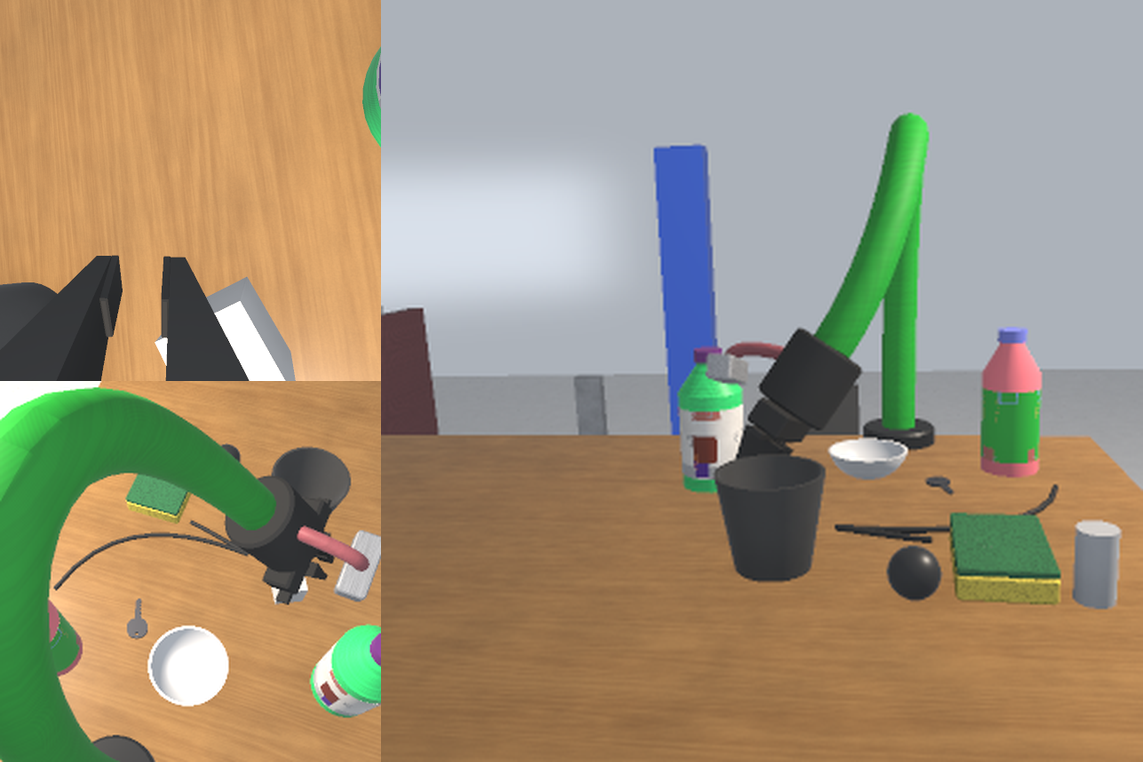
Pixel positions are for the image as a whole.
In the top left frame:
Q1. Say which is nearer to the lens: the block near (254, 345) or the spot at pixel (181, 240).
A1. The block near (254, 345) is nearer the lens.

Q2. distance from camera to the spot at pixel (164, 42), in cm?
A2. Somewhere near 13.8 centimeters.

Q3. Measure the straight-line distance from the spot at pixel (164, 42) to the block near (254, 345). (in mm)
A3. Just about 133 millimeters.

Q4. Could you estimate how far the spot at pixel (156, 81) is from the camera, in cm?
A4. About 13.8 centimeters.

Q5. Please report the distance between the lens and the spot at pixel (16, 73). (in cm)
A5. Maybe 16.1 centimeters.

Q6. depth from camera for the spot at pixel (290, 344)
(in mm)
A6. 116 millimeters.

